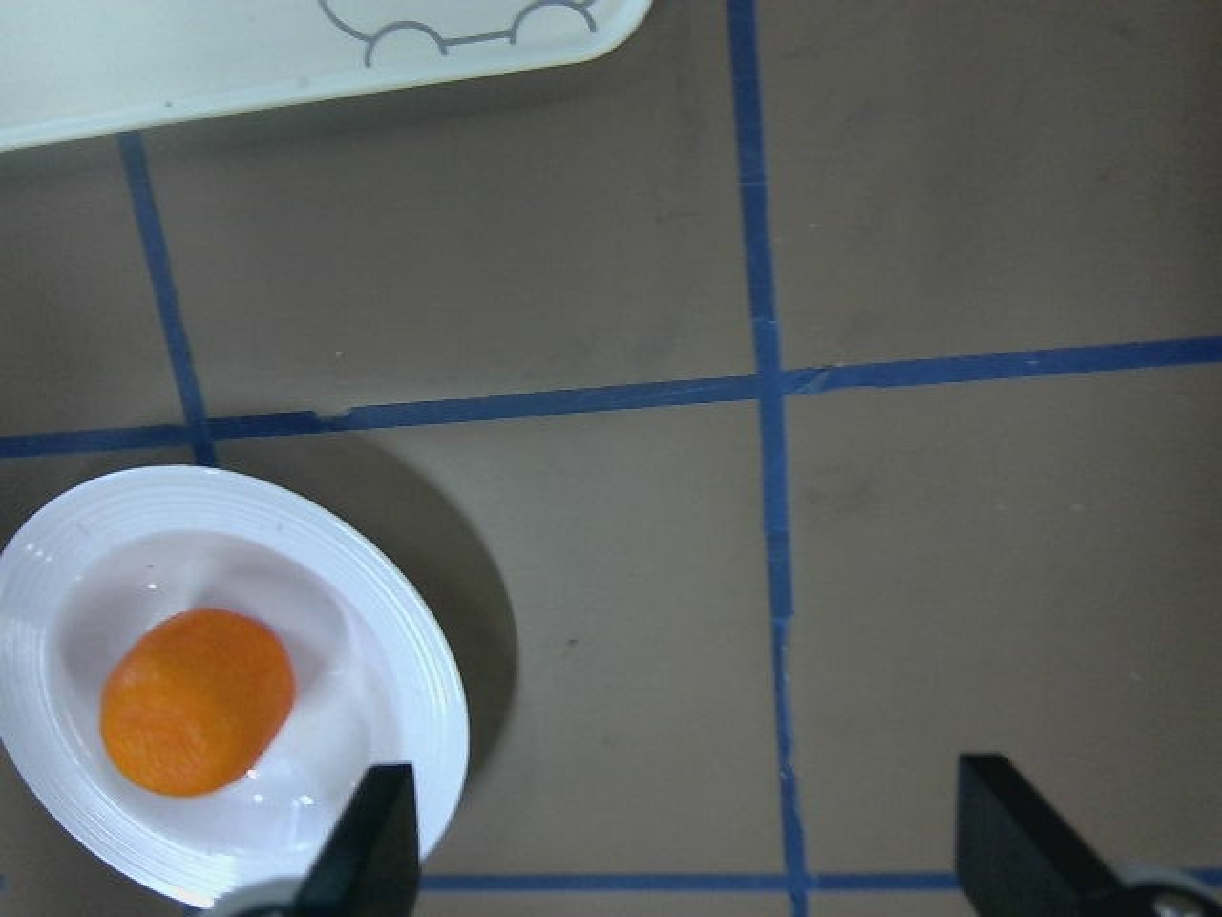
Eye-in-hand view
To grasp the orange @ (197,698), the gripper must open about 0.07m.
Along the camera's viewing axis, the white round plate @ (142,545) is 0.37m out.
The orange @ (197,698) is at a depth of 0.34m.
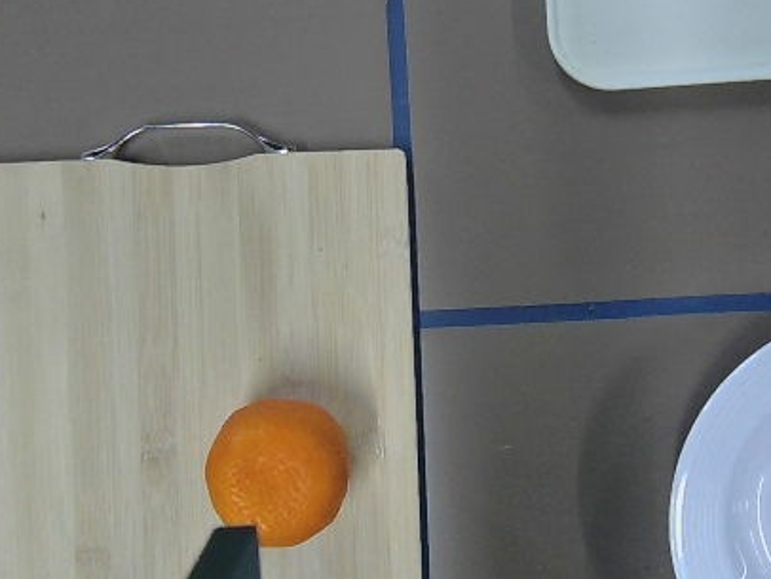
Along the camera's viewing axis, the orange @ (280,452) is 0.42m out.
